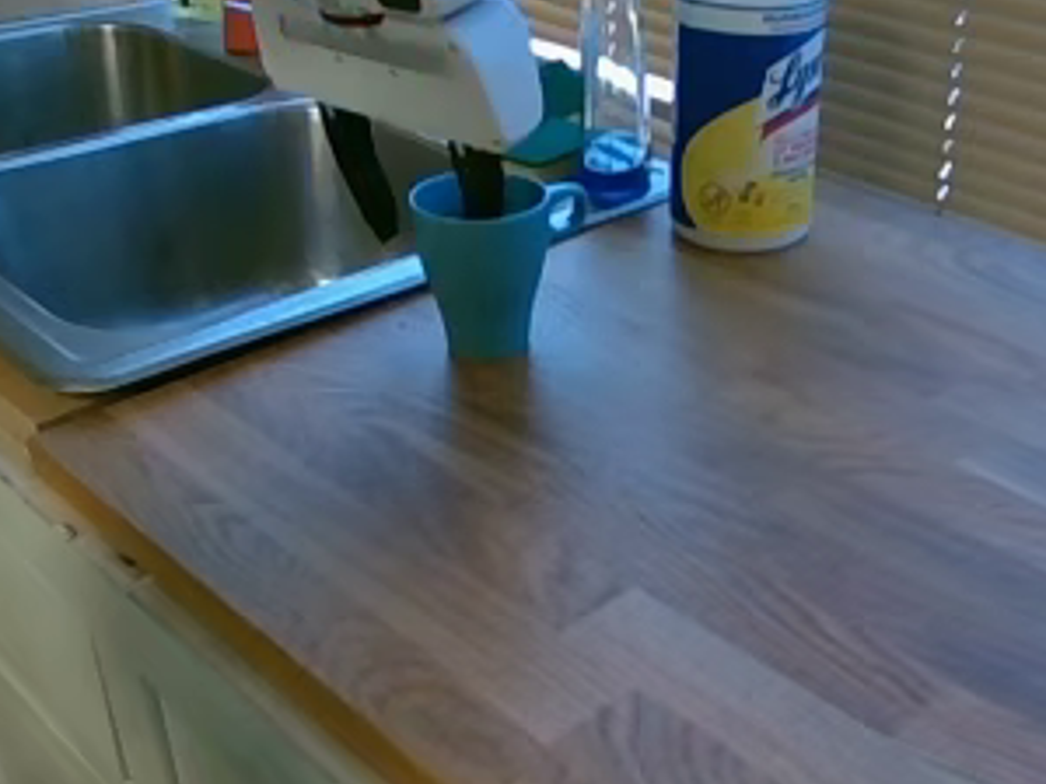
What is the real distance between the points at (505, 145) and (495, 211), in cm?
7.8
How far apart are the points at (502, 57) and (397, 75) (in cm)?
7.6
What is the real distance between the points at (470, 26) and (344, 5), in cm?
7.0
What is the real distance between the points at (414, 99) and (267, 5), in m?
0.115
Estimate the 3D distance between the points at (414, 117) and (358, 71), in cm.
4.4
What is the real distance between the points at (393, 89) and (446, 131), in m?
0.040
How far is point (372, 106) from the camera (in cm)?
77.3
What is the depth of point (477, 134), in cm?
72.9
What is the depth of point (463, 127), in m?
0.733
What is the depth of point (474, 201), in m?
0.777
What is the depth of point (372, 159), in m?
0.834
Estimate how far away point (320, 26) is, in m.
0.766
